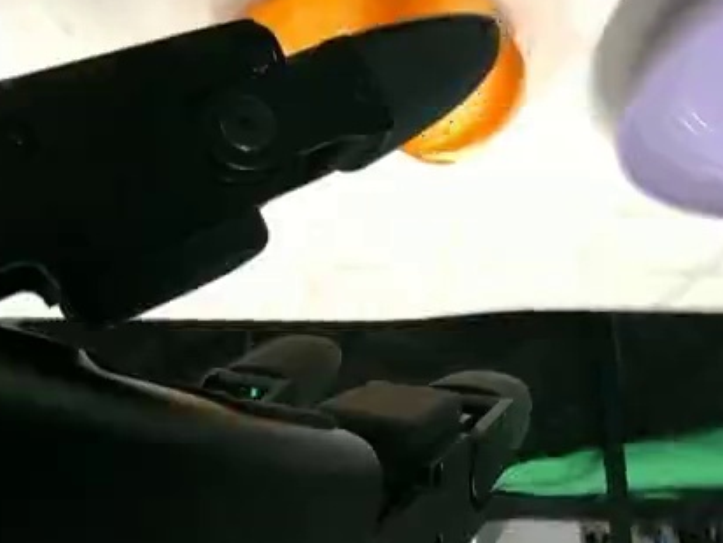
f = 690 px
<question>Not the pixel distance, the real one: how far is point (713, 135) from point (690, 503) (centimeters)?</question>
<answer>I get 107.8 cm.</answer>
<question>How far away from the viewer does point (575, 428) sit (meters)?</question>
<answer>About 0.810 m from the camera.</answer>
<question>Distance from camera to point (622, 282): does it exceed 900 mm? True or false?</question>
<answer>False.</answer>
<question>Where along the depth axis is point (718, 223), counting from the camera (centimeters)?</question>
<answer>That's 38.1 cm.</answer>
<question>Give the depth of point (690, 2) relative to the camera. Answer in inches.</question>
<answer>8.6 in from the camera.</answer>
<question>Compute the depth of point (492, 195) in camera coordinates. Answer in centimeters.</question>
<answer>I'd say 35.1 cm.</answer>
